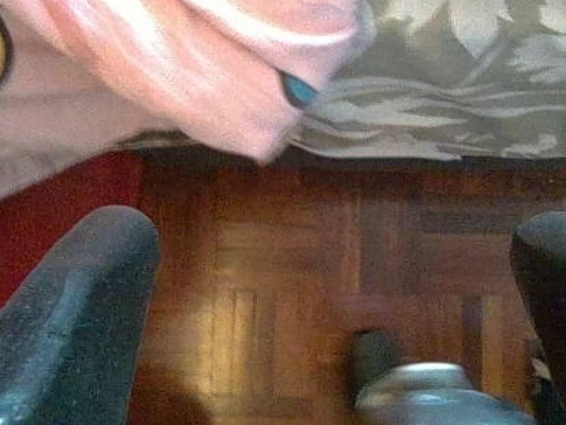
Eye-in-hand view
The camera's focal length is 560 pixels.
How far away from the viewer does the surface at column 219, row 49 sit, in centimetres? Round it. 26 centimetres.
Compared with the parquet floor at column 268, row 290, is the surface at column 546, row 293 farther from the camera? No.
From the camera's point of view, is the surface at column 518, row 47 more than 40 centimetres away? No.
